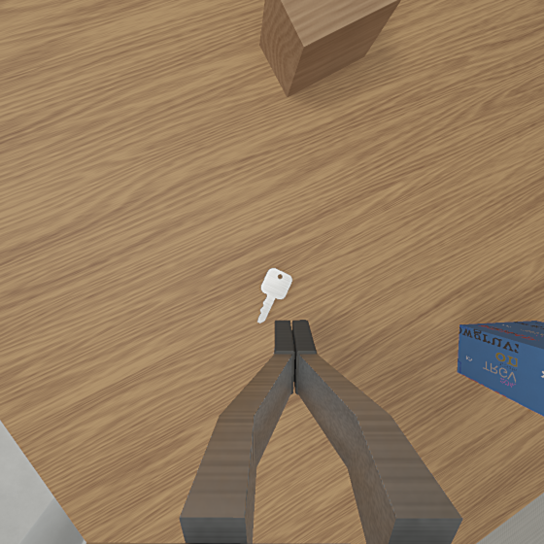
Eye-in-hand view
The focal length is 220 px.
I'd like the distance from the camera to the key located at <273, 289>. Report lengths in metres. 0.164
How far back from the lens is pixel <184, 412>, in metres? 0.162
What's the camera's distance to the block located at <319, 37>, in metres? 0.123
How far are the key located at <273, 289> and the block located at <319, 37> from each other, in metres? 0.150
Is the distance from the camera to pixel <33, 50> smaller than the distance from the camera to pixel <405, 405>? (Y/N) Y
Which is farther out, pixel <488, 217> or pixel <57, 179>? pixel <488, 217>
